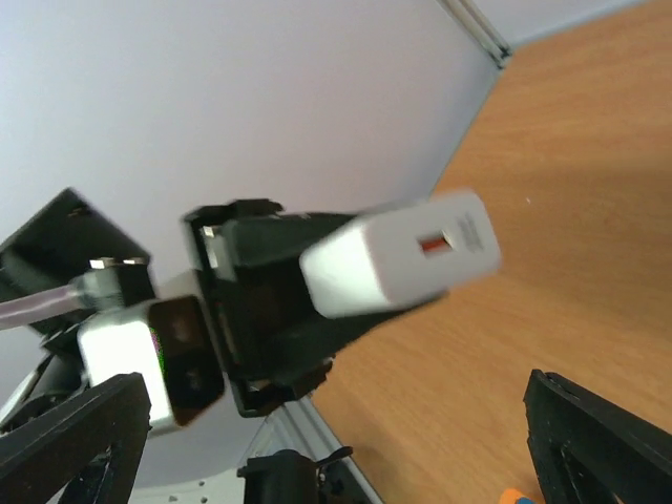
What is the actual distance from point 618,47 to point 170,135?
2.011 feet

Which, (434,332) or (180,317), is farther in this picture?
(434,332)

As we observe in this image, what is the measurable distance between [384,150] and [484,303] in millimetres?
354

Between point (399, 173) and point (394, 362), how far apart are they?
0.352 metres

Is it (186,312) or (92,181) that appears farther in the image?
(92,181)

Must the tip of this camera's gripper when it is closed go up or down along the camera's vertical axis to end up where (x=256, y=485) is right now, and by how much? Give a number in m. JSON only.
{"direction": "down", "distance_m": 0.189}

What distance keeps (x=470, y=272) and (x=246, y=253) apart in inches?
3.65

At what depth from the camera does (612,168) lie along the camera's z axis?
0.442 m

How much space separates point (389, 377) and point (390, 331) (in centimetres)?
7.1

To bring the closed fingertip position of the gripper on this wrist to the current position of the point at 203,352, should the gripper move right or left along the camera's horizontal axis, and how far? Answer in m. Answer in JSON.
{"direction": "left", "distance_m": 0.048}

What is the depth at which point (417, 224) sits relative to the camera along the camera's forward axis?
0.414ft

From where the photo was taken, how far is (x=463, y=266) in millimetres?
130

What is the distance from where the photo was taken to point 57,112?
0.525m

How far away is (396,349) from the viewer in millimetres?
564

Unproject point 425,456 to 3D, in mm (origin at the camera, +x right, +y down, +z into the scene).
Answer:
(99, 222, 438)

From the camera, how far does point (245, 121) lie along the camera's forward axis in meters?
0.625

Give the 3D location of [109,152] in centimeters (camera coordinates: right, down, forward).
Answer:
(-30.3, -13.1, 55.6)

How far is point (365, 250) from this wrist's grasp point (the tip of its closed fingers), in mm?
41

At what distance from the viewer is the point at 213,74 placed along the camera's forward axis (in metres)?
0.596

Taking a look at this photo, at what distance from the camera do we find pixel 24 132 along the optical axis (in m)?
0.514

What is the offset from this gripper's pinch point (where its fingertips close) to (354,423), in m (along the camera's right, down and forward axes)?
(0.028, 0.200, 0.455)

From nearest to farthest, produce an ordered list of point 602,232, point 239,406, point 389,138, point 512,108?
point 239,406 < point 602,232 < point 512,108 < point 389,138

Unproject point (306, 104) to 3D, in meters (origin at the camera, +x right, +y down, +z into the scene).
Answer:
(-0.043, -0.231, 0.660)

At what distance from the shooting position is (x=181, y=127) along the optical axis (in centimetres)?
58.9

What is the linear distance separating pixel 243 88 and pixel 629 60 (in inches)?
20.19

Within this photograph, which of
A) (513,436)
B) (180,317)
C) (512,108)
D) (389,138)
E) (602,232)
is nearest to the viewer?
(180,317)

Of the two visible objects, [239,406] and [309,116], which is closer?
[239,406]
